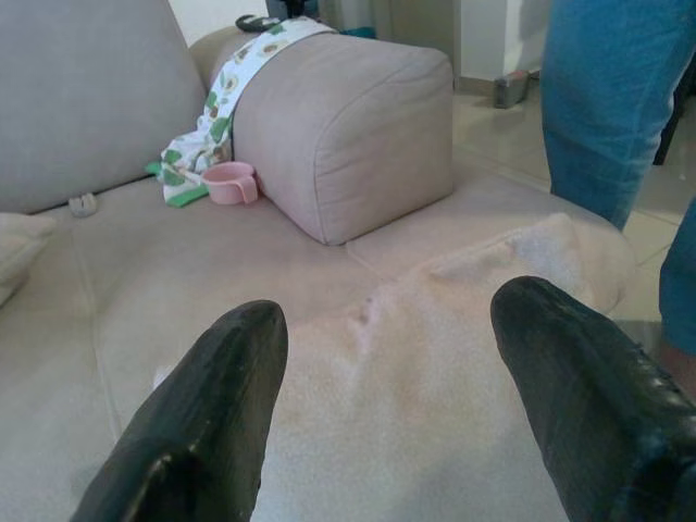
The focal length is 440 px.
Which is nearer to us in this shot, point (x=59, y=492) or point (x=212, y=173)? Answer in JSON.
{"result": "point (x=59, y=492)"}

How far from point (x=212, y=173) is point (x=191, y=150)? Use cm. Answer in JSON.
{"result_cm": 11.4}

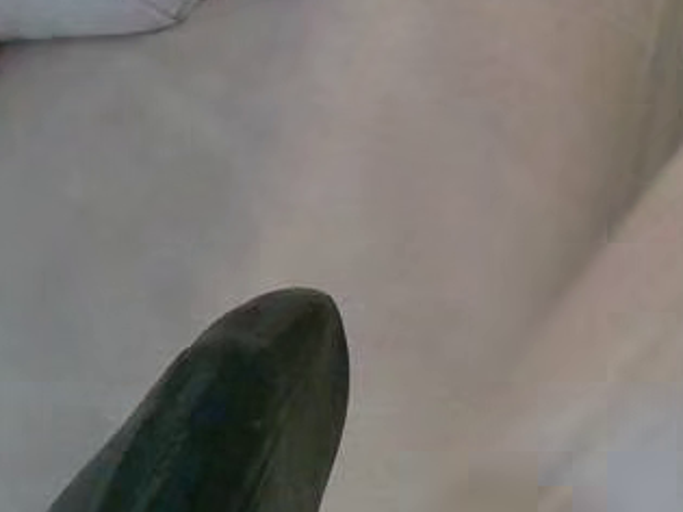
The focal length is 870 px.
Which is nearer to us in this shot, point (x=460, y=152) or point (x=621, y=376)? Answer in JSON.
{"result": "point (x=621, y=376)"}

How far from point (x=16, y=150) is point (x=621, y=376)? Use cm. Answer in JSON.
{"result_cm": 44.4}

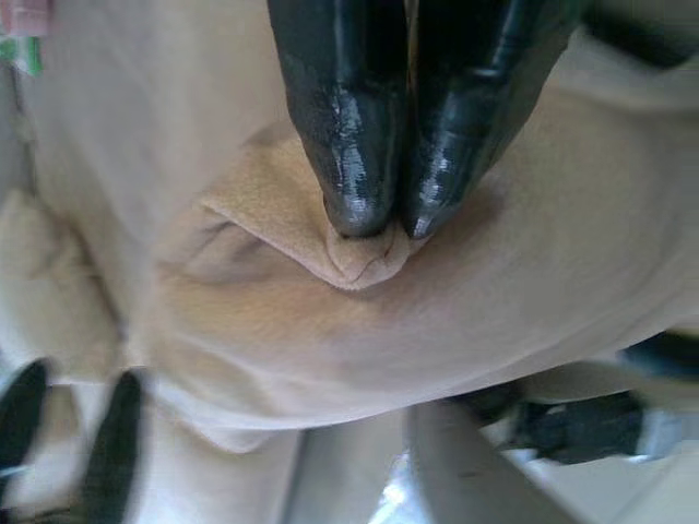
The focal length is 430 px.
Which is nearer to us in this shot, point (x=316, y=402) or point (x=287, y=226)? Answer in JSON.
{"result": "point (x=287, y=226)"}

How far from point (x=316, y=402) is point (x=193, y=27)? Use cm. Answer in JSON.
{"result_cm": 36.0}

